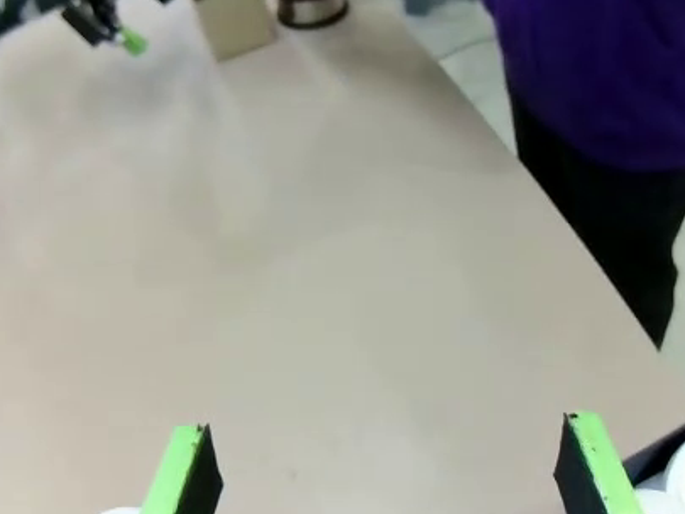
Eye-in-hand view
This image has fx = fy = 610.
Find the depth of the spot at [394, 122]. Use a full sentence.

The range from the camera to the spot at [394, 122] is 650 mm.

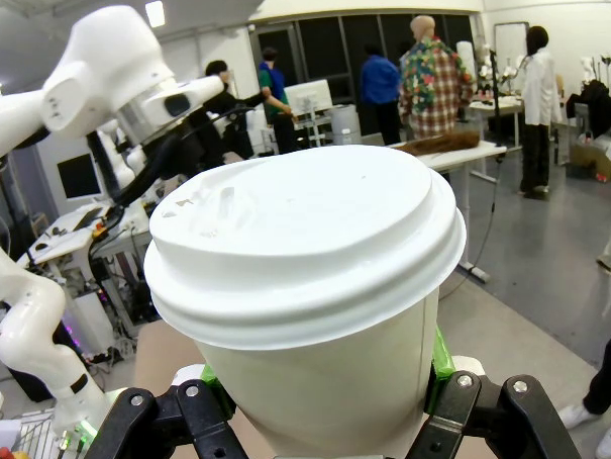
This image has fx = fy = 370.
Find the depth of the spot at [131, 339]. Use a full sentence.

The range from the camera to the spot at [131, 339] is 2353 mm.

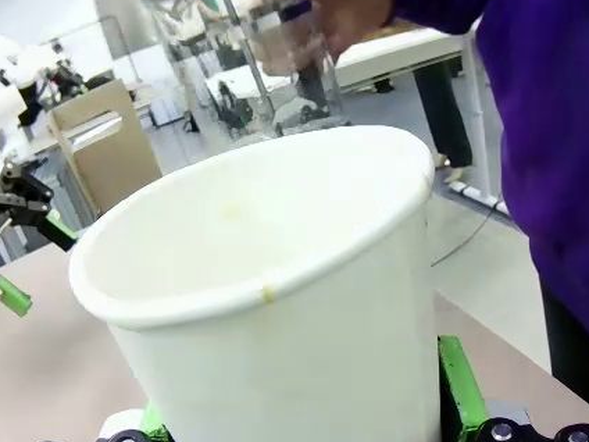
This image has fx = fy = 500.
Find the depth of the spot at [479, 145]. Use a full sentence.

The range from the camera to the spot at [479, 145] is 2331 mm.

